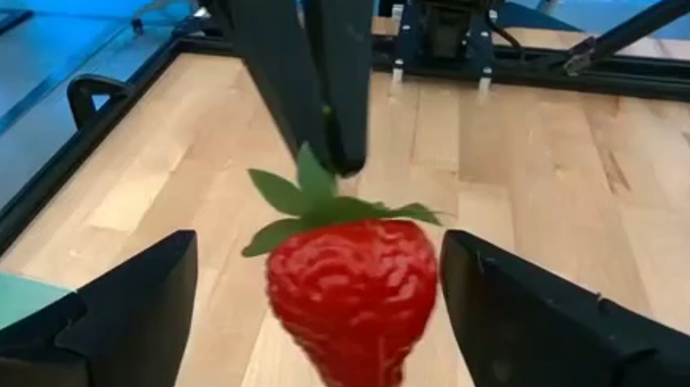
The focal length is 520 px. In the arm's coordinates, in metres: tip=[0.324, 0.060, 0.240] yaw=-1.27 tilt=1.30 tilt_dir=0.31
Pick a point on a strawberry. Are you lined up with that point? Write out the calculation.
Strawberry: pixel (354, 293)
Where the gripper would land, going straight down: (322, 259)
Offset right in the picture: about 0.004 m
Offset up in the picture: about -0.017 m
Picture right, in the arm's axes = (cos(yaw), sin(yaw)) = (cos(-1.27), sin(-1.27)) = (0.296, -0.955)
Picture up, in the arm's axes = (-sin(yaw), cos(yaw)) = (0.955, 0.296)
Move = offset right * picture right + offset up * picture up = 0.004 * (0.296, -0.955) + (-0.017) * (0.955, 0.296) = (-0.015, -0.009) m
Target = tip + move = (0.324, 0.060) + (-0.015, -0.009) = (0.309, 0.051) m
Distance to move = sqrt((-0.015)^2 + (-0.009)^2) = 0.017 m
Lined up (within 0.02 m)? 0.017 < 0.02, so yes
